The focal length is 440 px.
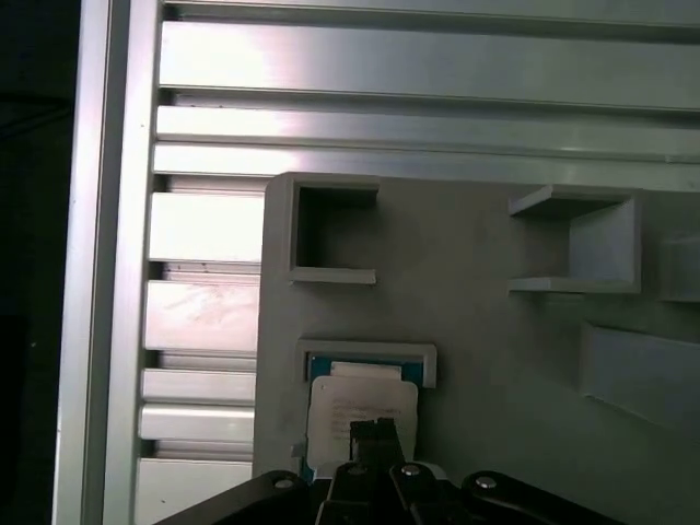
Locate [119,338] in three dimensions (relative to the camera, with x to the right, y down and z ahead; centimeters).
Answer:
(-10.3, 3.2, 19.4)

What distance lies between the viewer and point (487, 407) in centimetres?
18.9

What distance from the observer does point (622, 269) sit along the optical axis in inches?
6.09

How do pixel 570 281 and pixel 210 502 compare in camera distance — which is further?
pixel 570 281

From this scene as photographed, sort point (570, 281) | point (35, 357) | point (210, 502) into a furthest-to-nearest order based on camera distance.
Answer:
point (35, 357) > point (570, 281) > point (210, 502)

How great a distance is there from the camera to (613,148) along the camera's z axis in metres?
0.200

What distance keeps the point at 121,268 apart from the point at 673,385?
0.717 feet

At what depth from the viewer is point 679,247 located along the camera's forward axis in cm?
18.4

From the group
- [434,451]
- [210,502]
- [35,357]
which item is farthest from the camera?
[35,357]

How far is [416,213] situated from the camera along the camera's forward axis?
191 millimetres

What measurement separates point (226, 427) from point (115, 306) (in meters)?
0.074

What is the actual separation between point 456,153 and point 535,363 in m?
0.100

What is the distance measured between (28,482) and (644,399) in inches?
50.76

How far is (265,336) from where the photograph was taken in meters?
0.188

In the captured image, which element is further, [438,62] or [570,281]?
[438,62]

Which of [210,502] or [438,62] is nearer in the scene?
[210,502]

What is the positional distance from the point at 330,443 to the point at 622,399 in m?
0.114

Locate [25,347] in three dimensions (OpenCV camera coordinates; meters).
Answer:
(-0.764, 0.190, 1.018)

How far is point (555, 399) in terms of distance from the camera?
0.621 feet

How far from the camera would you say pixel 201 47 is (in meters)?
0.199

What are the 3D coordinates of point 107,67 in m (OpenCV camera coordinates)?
(-0.111, -0.092, 0.198)

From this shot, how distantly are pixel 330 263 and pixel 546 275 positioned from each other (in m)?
0.095

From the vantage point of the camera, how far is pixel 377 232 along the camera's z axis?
19.0cm
